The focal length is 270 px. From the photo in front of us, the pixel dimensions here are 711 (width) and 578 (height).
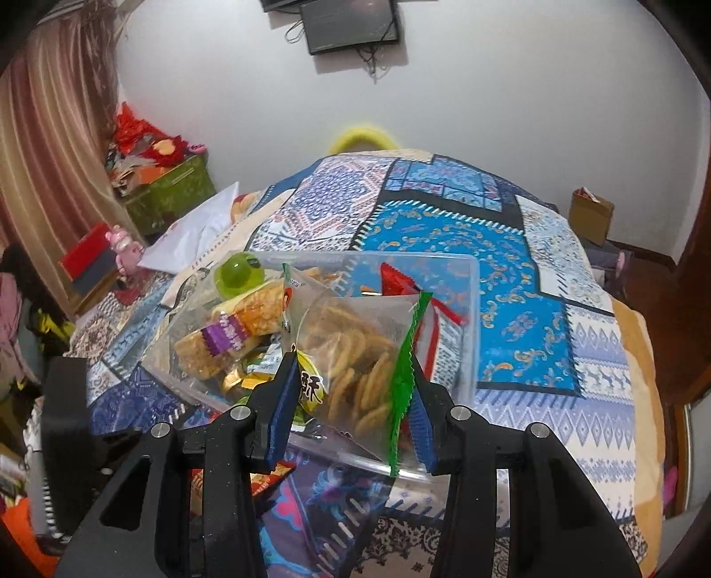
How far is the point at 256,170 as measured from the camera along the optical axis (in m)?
1.403

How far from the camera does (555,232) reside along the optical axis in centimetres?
32.6

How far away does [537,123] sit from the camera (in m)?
0.807

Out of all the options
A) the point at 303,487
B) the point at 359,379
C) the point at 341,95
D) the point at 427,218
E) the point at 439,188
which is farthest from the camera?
the point at 341,95

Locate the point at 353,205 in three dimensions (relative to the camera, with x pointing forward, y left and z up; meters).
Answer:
(0.404, -0.009, 0.136)

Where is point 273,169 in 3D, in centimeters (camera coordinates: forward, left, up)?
(137.9, 41.5, 69.8)

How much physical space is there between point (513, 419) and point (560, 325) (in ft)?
0.374

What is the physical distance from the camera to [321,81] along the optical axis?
0.970 m

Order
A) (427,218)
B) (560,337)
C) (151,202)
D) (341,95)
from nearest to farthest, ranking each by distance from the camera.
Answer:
(560,337)
(427,218)
(341,95)
(151,202)

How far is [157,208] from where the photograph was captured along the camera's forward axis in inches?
46.24

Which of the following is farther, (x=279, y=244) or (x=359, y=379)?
(x=279, y=244)

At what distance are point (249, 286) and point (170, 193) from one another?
4.592ft

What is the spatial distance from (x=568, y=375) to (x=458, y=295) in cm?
13.1

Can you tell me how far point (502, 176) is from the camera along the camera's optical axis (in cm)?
105.4

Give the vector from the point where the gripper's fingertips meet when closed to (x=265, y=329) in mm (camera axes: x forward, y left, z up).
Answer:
(66, 61, 11)

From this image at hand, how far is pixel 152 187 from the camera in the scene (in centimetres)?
108.6

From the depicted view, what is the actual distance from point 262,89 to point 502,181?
122.6 cm

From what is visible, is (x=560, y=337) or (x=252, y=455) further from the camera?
(x=560, y=337)

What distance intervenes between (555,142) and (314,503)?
143.4 centimetres

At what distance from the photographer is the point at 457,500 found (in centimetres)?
4.5

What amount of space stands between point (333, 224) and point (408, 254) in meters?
0.208

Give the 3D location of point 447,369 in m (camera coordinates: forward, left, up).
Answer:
(0.167, -0.065, -0.048)

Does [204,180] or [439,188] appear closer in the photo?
[439,188]

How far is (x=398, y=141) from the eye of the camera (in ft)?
3.631

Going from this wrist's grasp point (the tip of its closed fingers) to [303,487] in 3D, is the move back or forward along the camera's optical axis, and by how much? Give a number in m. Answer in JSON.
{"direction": "forward", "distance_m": 0.030}

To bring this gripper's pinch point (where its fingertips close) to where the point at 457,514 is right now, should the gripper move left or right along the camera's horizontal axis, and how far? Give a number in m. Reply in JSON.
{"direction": "right", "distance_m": 0.023}

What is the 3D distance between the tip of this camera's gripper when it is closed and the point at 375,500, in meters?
0.104
